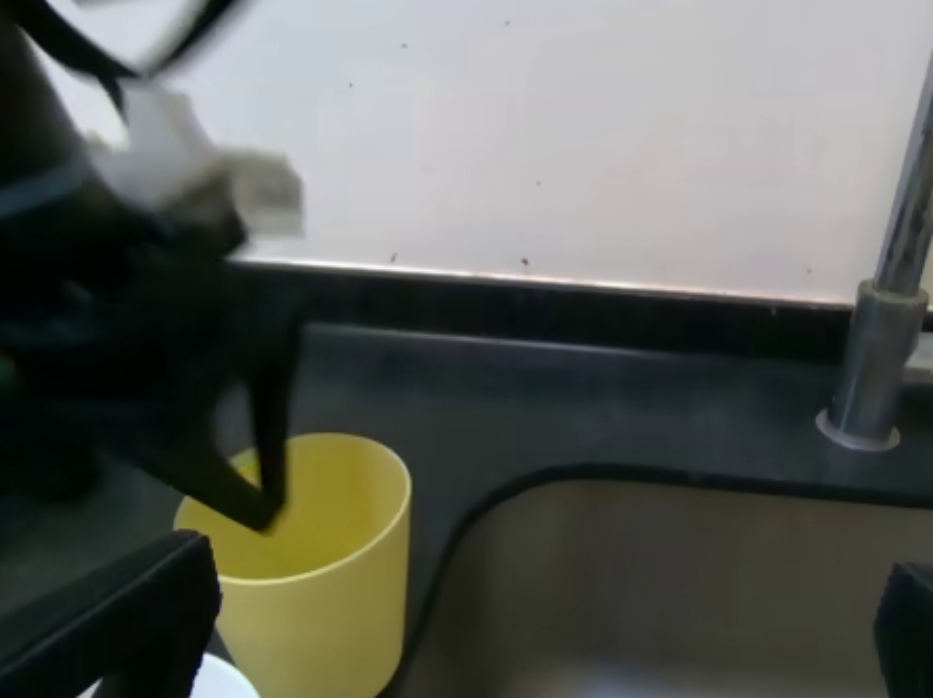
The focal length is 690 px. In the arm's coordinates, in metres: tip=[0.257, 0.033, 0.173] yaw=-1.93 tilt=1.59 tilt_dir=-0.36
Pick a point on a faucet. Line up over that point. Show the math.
Faucet: pixel (896, 356)
Where the gripper would land: below the picture
Error right in the picture ≈ 0.180 m
Error up in the picture ≈ 0.250 m
Picture right, in the arm's axes = (cos(yaw), sin(yaw)) = (cos(-1.93), sin(-1.93)) = (-0.352, -0.936)
Picture up, in the arm's axes = (-sin(yaw), cos(yaw)) = (0.936, -0.352)
Move = error right · picture right + error up · picture up = 0.180 · (-0.352, -0.936) + 0.250 · (0.936, -0.352) = (0.171, -0.256) m
Goal = tip + move = (0.257, 0.033) + (0.171, -0.256) = (0.428, -0.223) m
Distance to move = √(0.171² + (-0.256)²) = 0.308 m
Lined up before moving (within 0.02 m)? 0.308 ≥ 0.02, so no
